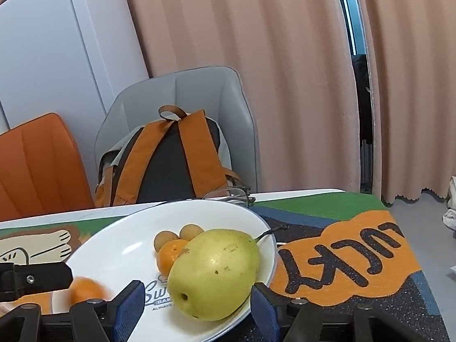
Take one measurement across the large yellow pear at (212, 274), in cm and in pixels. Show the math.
Actual size ≈ 7.2 cm
Edges: (192, 316), (235, 230)
Apparent size = sqrt((235 - 192)^2 + (316 - 230)^2) = 96 px
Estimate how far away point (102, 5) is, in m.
0.921
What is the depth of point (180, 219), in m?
0.336
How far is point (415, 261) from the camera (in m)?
0.226
